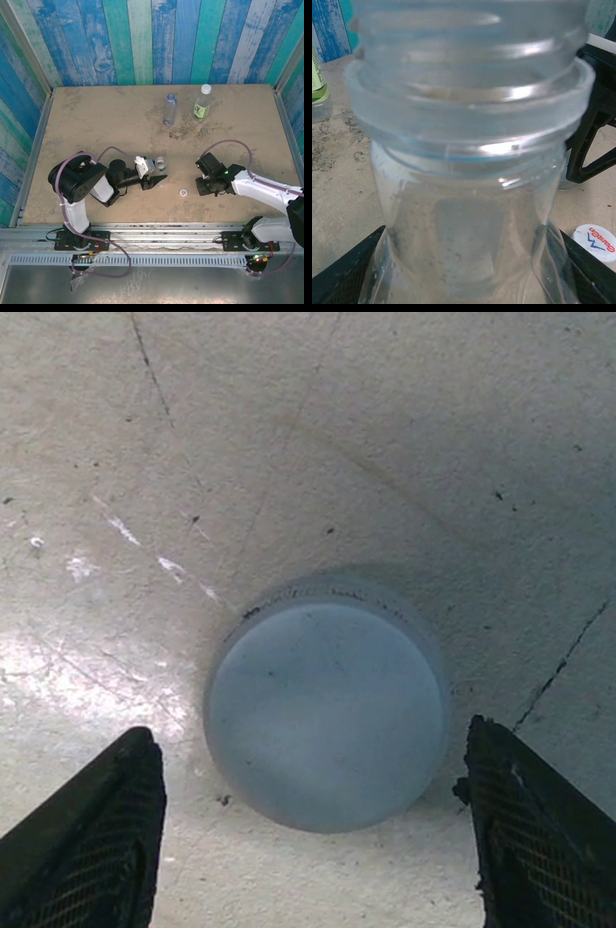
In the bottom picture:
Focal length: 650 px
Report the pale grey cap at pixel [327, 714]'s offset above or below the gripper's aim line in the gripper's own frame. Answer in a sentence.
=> Offset is 0.3 cm up.
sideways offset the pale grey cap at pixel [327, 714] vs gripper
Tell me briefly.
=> 0.2 cm right, roughly.
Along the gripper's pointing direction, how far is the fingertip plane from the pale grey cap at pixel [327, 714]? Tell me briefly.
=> 0.6 cm.
